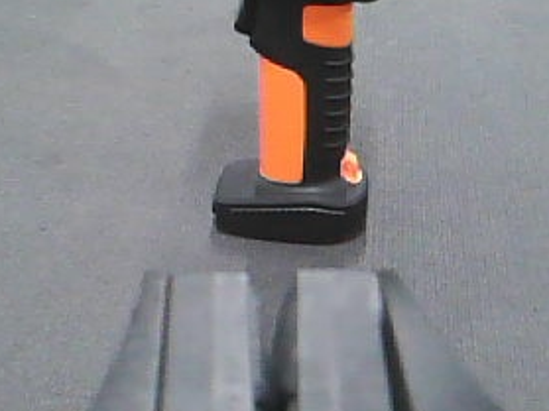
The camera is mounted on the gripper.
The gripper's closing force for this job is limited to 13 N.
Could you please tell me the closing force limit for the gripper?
The gripper's closing force is limited to 13 N.
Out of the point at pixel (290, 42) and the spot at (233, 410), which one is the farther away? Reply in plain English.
The point at pixel (290, 42) is more distant.
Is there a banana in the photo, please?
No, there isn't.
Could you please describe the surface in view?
A plain grey textured surface.
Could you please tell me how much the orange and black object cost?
I can't tell from the photo.
